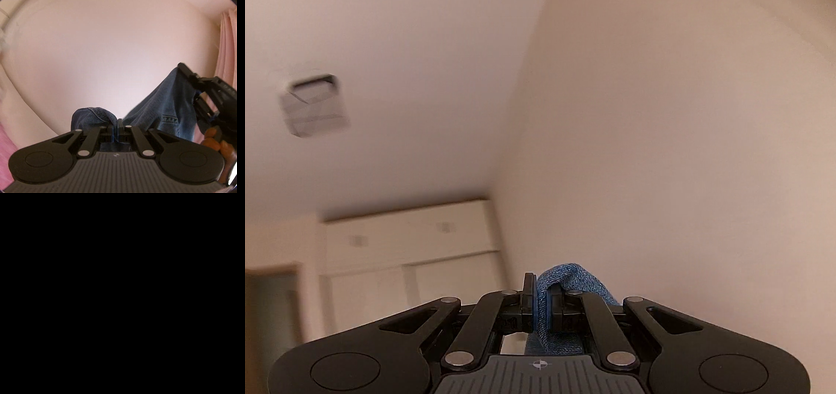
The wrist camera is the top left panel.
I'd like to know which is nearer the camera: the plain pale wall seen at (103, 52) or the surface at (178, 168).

The surface at (178, 168)

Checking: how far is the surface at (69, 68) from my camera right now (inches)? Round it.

~29 in

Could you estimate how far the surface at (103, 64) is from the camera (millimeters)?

~726 mm

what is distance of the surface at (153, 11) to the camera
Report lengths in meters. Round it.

~0.64 m

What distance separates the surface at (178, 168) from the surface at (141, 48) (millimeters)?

~780 mm

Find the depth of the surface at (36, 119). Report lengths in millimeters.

~657 mm

